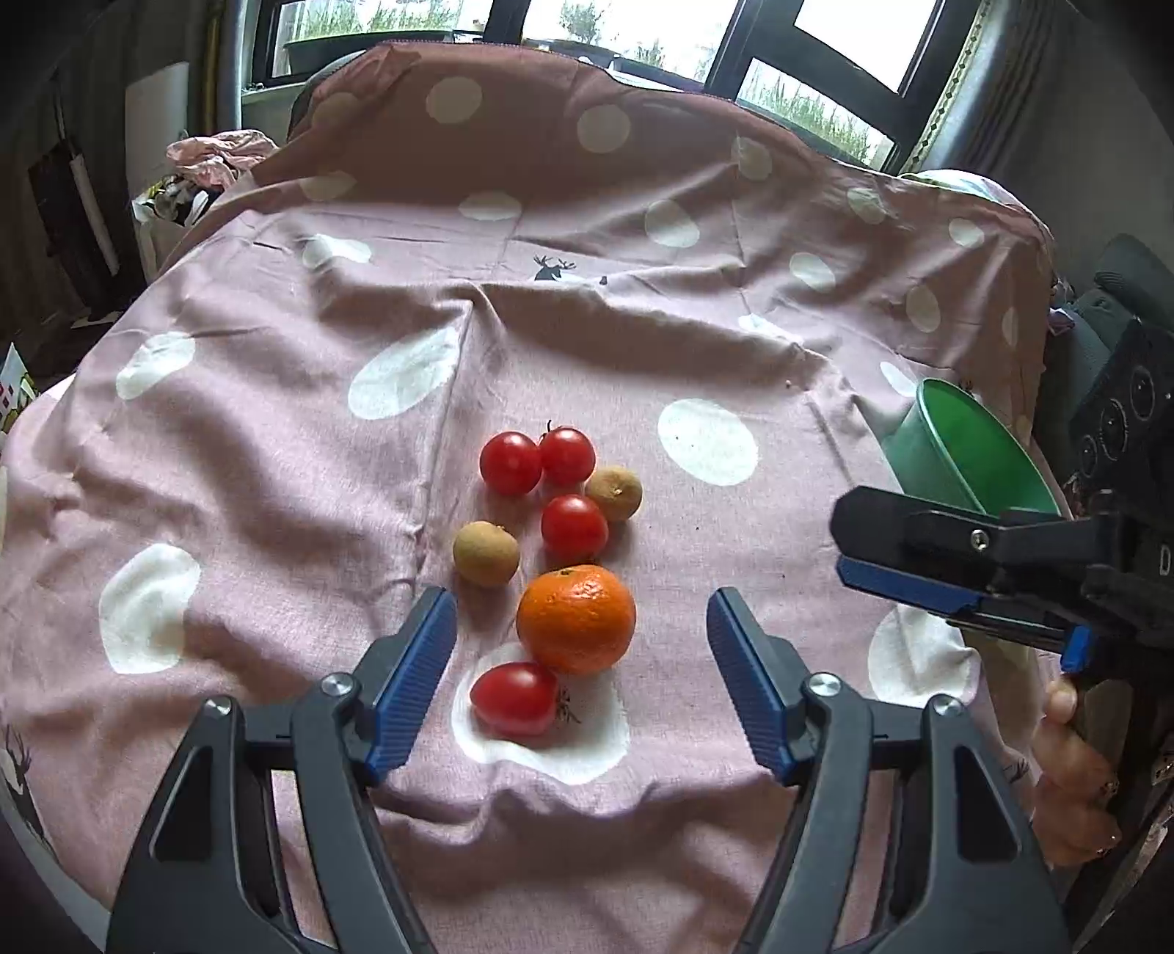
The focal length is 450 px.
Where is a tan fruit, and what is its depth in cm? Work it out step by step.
Pixel: (486, 555)
Opposite edges: (454, 538), (516, 569)
Size in pixels = sqrt((516 - 454)**2 + (569 - 538)**2) = 69 px
True size ~ 2.6 cm
Depth = focal length * true size / size in pixels = 450 * 2.6 / 69 = 17.0 cm
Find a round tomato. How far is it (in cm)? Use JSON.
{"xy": [515, 697], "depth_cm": 13.2}
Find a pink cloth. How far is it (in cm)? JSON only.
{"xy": [486, 240], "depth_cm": 35.9}
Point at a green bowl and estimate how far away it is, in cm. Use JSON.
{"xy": [952, 461], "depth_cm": 19.5}
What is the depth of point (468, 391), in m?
0.217
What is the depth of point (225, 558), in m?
0.144
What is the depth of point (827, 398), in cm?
28.8
